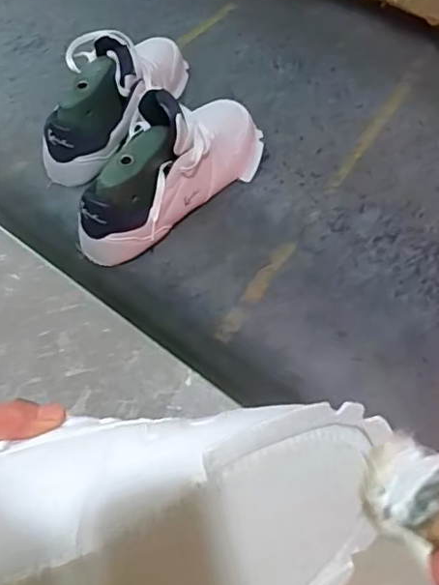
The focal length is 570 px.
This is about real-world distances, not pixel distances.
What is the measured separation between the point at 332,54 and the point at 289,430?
0.746 meters

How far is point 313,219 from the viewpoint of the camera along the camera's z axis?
0.698 m

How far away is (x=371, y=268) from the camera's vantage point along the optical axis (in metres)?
0.675

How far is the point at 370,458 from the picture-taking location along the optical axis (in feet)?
1.067

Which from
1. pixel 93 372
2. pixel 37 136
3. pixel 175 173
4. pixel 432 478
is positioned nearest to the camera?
pixel 432 478

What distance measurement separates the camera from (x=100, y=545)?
0.903ft

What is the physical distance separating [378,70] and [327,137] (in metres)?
0.199

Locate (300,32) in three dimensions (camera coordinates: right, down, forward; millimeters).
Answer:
(135, -427, 891)

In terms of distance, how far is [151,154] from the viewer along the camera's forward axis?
1.883 feet

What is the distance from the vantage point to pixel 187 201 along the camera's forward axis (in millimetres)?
636

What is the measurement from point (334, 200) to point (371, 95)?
23.9 centimetres

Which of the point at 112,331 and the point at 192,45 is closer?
the point at 112,331

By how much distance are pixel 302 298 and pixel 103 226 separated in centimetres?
22.6

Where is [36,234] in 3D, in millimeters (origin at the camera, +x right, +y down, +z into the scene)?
(-204, -66, 624)

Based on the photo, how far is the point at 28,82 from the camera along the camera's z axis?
29.73 inches

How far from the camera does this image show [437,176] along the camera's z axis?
30.18 inches

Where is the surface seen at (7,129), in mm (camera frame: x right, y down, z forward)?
(-271, -208, 687)

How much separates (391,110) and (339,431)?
2.108 ft

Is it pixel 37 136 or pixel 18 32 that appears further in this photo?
pixel 18 32

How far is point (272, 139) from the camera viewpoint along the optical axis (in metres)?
0.758

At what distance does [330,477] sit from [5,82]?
67.9 centimetres

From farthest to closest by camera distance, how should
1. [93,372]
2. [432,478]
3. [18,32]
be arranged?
[18,32]
[93,372]
[432,478]
